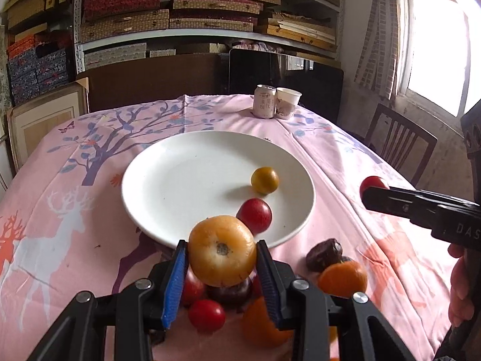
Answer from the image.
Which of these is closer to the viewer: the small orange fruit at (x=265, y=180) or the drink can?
The small orange fruit, by the look of it.
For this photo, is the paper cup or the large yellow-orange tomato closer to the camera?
The large yellow-orange tomato is closer to the camera.
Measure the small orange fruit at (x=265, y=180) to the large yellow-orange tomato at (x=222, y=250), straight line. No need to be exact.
Estimated: 7in.
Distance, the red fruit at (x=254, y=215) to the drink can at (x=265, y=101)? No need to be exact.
Around 17in, point to point.
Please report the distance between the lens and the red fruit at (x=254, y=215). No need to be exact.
Roughly 8in from the viewpoint.
